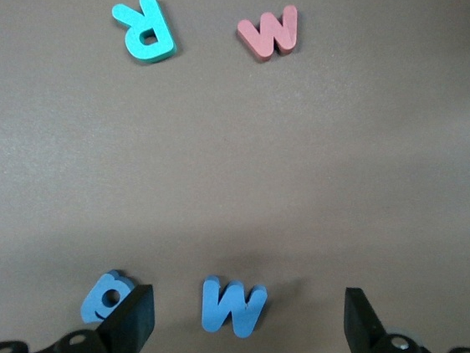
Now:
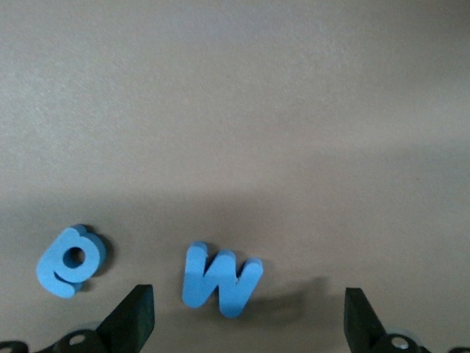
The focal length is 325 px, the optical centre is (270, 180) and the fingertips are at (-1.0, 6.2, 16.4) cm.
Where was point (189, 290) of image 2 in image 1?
[207, 317]
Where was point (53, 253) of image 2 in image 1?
[94, 295]
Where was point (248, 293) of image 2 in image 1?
[256, 315]
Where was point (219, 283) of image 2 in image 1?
[231, 309]
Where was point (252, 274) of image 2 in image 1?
[258, 299]
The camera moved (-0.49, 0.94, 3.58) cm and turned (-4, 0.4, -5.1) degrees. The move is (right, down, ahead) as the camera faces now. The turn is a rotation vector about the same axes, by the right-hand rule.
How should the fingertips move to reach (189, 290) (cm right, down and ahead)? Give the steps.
Match in image 1: (207, 317)
Lens distortion: small
Corrected for the turn = (207, 317) rotated by (4, -0.4, 5.1) degrees = (196, 285)
Parallax in x = 196 - 189 = 7 px, too small to triangulate
Depth by eye ≈ 15.9 cm
Right of the camera = (x - centre x) × depth / focal length = (189 - 270) × 15.9 / 325 = -4.0 cm
Down from the camera = (y - centre y) × depth / focal length = (290 - 180) × 15.9 / 325 = 5.4 cm
From the fingertips = (right, down, depth) - fingertips = (-4.0, 5.4, 15.9) - (-1.0, 6.2, 16.4) = (-3.0, -0.8, -0.5) cm
Between the fingers? maybe
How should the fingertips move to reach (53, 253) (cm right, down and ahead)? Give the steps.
Match in image 1: (94, 295)
Lens distortion: small
Corrected for the turn = (94, 295) rotated by (4, -0.4, 5.1) degrees = (86, 255)
Parallax in x = 86 - 53 = 33 px
Pixels from centre = 86 - 270 = -184 px
Depth = (focal length × move right - pixels from centre × move ahead) / parallax = (325 × (-0.49) - (-184) × 3.58) / 33 = (-159.25 - (-658.72)) / 33 = 499.47 / 33 = 15.1 cm
Right of the camera = (x - centre x) × depth / focal length = (53 - 270) × 15.1 / 325 = -10.1 cm
Down from the camera = (y - centre y) × depth / focal length = (253 - 180) × 15.1 / 325 = 3.4 cm
From the fingertips = (right, down, depth) - fingertips = (-10.1, 3.4, 15.1) - (-1.0, 6.2, 16.4) = (-9.1, -2.8, -1.3) cm
Between the fingers? no
